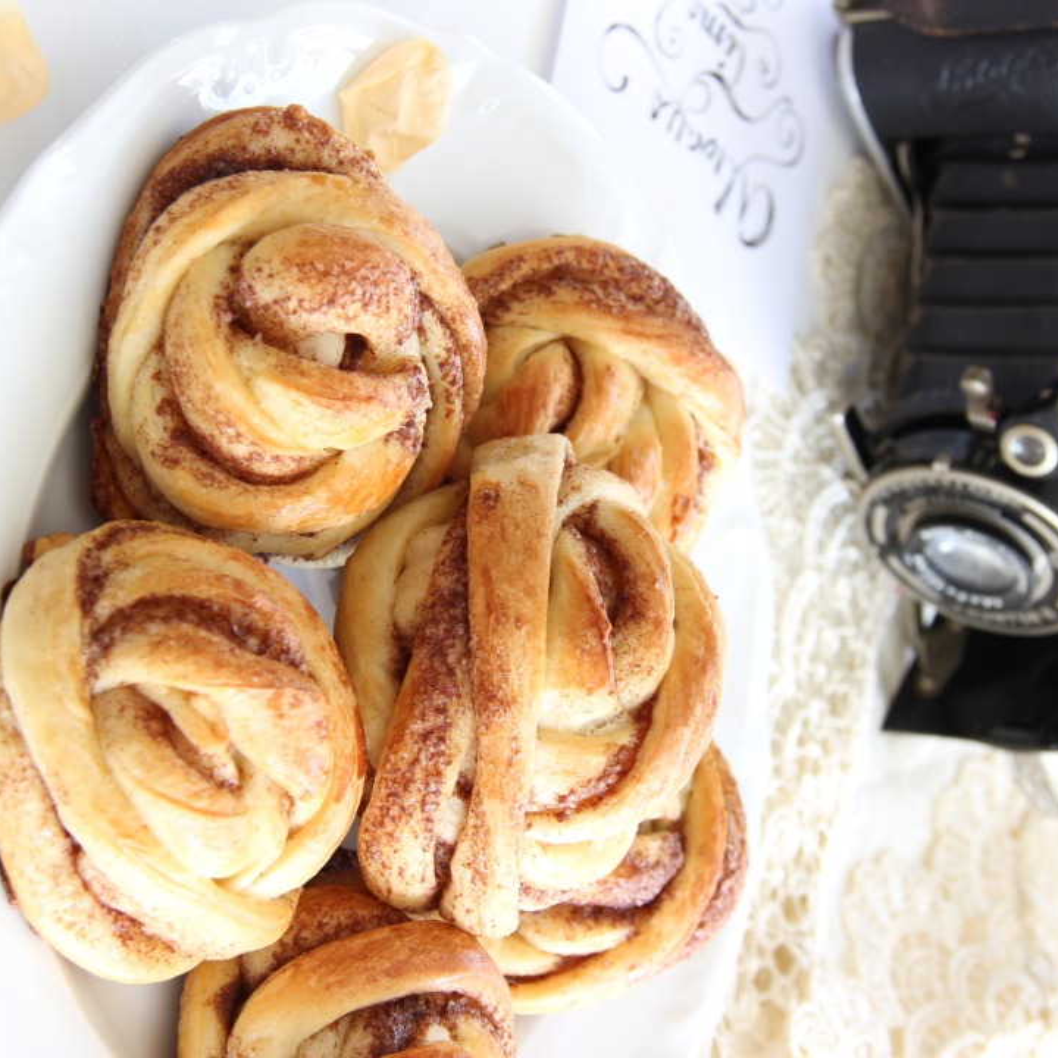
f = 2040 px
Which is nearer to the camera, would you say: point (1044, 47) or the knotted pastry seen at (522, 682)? the knotted pastry seen at (522, 682)
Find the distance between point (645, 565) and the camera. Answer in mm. 393 millimeters
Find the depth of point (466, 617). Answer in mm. 382 millimeters
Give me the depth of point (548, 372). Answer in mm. 427 millimeters
